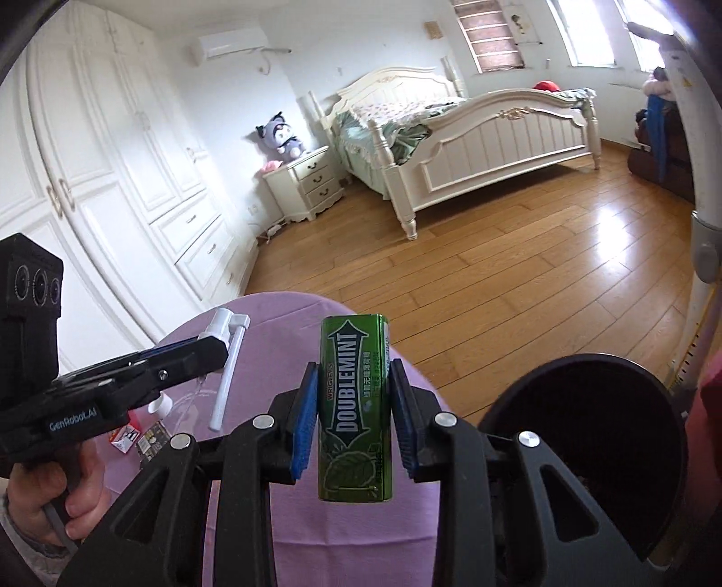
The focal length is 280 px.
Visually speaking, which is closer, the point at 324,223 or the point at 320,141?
the point at 324,223

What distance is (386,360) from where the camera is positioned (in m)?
0.113

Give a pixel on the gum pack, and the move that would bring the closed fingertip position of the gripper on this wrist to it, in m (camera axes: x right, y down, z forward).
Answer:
(354, 407), offset (-0.001, 0.005, -0.026)

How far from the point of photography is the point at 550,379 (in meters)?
0.248

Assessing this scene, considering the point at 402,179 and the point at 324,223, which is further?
the point at 324,223

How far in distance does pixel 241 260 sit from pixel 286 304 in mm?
1844

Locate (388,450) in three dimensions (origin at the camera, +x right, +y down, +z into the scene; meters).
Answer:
(0.014, 0.058, 0.097)

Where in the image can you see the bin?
(591,434)

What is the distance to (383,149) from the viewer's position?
124.3 cm

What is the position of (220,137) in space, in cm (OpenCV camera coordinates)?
(-130.4, -161.1, 215.6)

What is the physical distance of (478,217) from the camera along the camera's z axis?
1.463 metres

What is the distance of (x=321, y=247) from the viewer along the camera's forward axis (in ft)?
6.443

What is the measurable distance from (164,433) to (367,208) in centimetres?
221.0

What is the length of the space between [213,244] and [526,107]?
2.221 metres

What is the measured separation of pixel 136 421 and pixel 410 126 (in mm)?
1590

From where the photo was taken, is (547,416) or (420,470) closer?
(420,470)

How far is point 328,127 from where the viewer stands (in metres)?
2.828

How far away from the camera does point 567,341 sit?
68.0cm

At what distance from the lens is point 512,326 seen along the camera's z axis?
0.826 m
